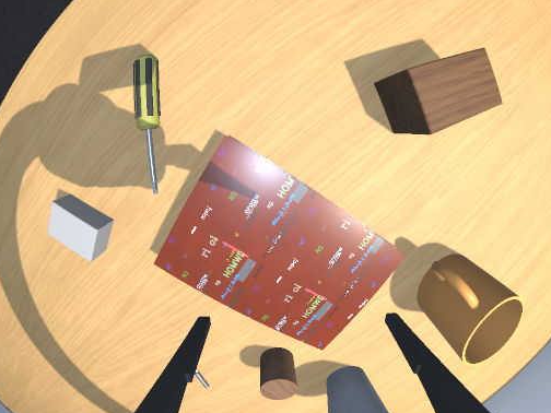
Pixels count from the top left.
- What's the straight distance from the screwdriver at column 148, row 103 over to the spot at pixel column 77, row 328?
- 29.9 cm
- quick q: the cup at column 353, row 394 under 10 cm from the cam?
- no
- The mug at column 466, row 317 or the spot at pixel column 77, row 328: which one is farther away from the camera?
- the spot at pixel column 77, row 328
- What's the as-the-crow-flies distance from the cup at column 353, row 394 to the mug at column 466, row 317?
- 14.7 cm
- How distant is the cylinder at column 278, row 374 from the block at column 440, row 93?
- 28.0 cm
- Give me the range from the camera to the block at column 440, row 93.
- 15.2 cm
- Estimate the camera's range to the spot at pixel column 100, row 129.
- 20.7 cm
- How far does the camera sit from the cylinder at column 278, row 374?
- 23.5 cm
